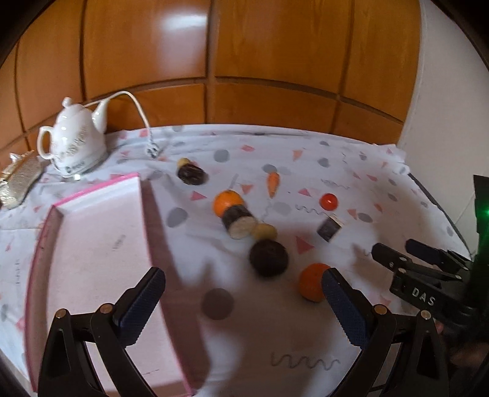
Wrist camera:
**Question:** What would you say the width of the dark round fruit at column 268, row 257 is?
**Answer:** 4.2 cm.

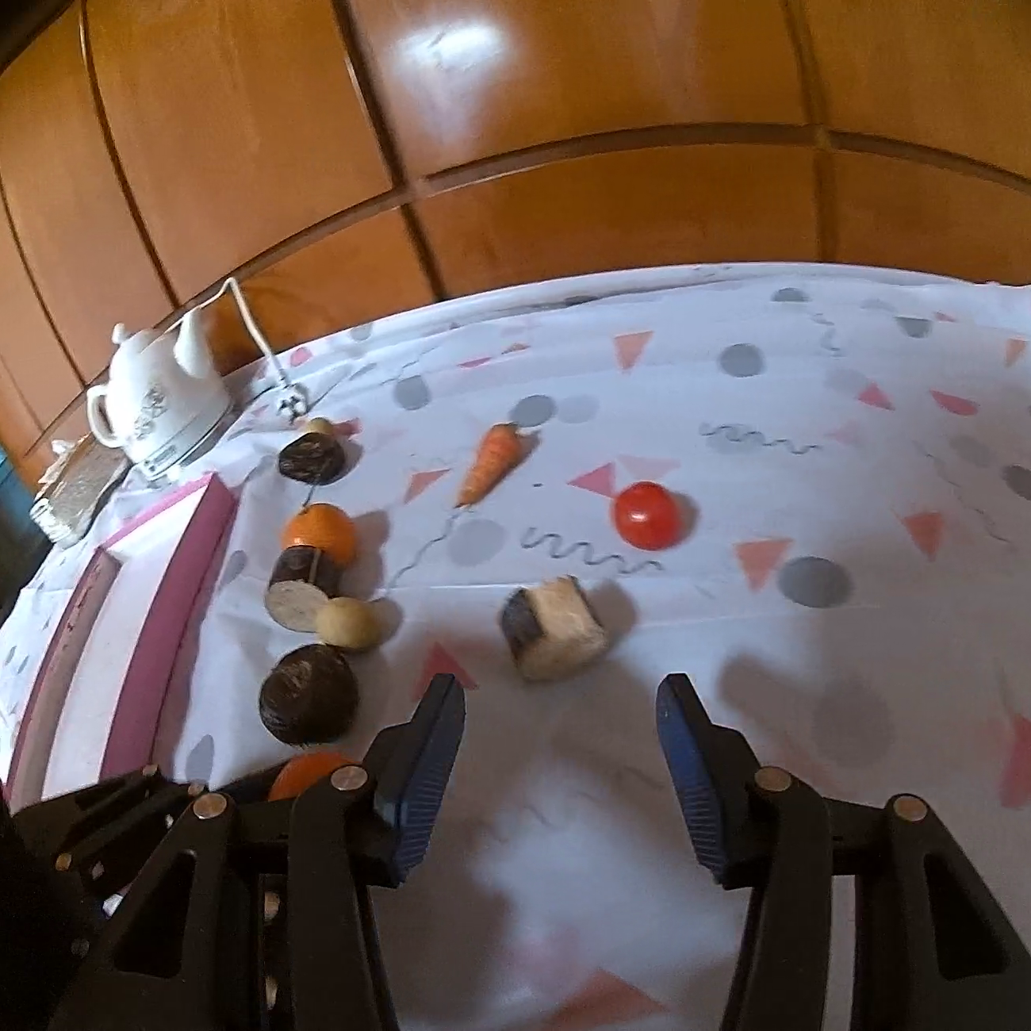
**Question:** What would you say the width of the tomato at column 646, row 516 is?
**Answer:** 3.0 cm.

